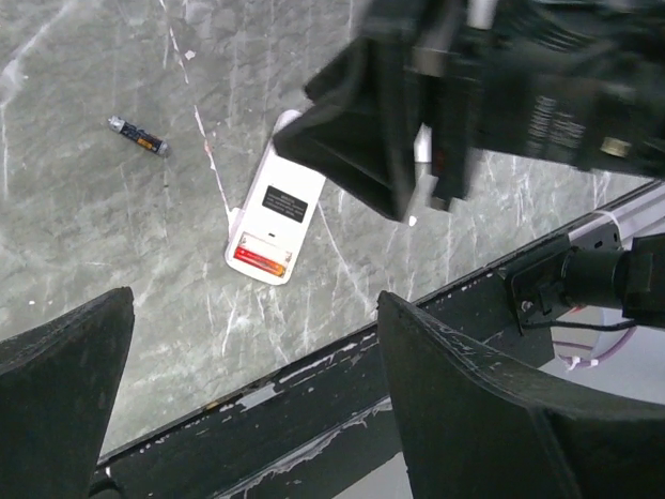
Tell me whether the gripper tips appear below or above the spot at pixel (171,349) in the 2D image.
above
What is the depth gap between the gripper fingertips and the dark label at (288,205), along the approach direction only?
171 millimetres
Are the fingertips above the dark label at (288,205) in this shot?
no
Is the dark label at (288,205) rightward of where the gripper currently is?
yes
